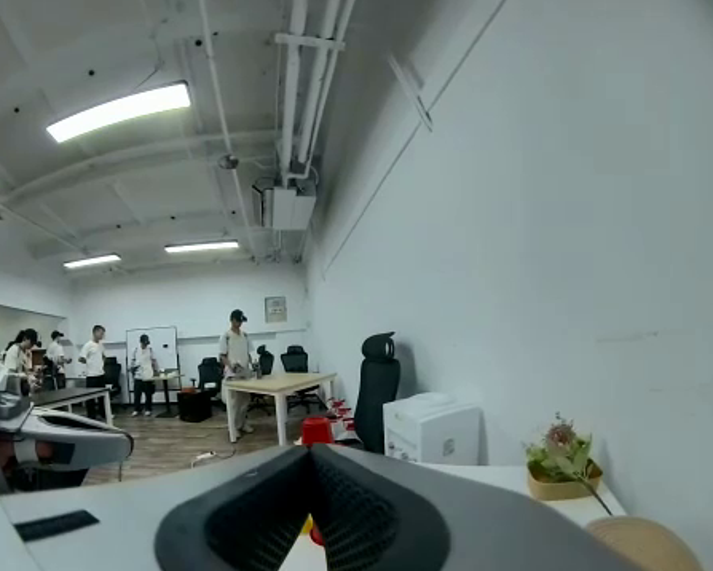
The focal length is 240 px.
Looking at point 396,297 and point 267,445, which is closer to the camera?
point 396,297

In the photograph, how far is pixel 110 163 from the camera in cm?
198.8

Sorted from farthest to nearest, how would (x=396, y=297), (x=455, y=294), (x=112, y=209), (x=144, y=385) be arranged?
1. (x=144, y=385)
2. (x=112, y=209)
3. (x=396, y=297)
4. (x=455, y=294)

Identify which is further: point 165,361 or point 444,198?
point 165,361

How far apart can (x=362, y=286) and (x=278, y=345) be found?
130.83 inches

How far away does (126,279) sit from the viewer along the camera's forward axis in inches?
153.07

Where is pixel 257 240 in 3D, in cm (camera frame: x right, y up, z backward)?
(-185.9, 91.7, -437.0)

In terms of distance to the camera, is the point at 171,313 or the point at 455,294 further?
the point at 171,313

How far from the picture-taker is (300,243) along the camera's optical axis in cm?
482.1

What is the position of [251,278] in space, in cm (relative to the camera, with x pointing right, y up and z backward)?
(-224.7, 20.0, -487.7)

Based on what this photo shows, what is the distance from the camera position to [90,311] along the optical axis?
3348 mm

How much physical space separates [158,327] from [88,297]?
206.9 centimetres

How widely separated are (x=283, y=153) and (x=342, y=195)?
78.1cm

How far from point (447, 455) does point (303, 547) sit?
2.192 feet

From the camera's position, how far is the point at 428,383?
1203 mm

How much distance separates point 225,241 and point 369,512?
4.115m

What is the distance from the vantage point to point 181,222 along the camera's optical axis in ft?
11.846

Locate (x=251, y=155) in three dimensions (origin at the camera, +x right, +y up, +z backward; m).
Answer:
(-1.173, 1.585, -2.561)

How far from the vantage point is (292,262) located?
527.9 cm

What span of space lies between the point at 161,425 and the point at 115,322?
2.773 meters

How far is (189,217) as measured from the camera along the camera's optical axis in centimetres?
360.2

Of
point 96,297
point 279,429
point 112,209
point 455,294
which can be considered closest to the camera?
point 455,294

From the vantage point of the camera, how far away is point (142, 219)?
10.503 feet
